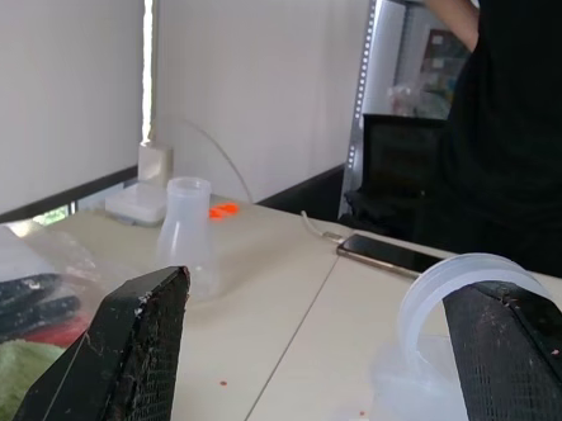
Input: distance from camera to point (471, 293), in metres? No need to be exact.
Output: 0.09 metres
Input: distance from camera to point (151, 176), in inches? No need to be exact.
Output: 32 inches
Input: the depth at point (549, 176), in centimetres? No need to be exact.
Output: 85 centimetres
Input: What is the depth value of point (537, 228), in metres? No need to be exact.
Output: 0.87 metres
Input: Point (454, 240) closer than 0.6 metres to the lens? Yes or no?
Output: No
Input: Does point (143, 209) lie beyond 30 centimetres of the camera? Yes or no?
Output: Yes
